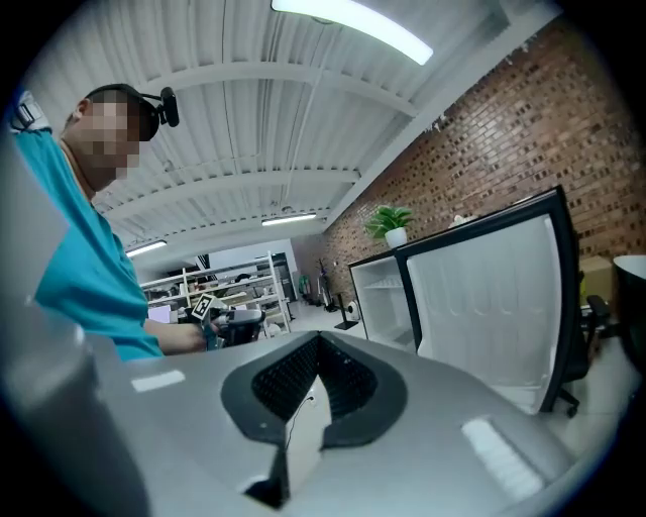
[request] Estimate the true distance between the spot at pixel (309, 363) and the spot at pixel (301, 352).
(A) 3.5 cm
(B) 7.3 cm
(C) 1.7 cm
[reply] C
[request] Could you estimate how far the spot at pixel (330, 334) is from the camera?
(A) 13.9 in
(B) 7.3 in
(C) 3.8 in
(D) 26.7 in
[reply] C
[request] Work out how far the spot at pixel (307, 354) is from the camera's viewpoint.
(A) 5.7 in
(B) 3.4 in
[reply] B
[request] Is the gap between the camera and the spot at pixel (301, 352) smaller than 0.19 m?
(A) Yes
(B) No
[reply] A
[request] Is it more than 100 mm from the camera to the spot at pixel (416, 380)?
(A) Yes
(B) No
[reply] B
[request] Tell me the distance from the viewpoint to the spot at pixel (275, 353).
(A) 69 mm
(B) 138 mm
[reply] A
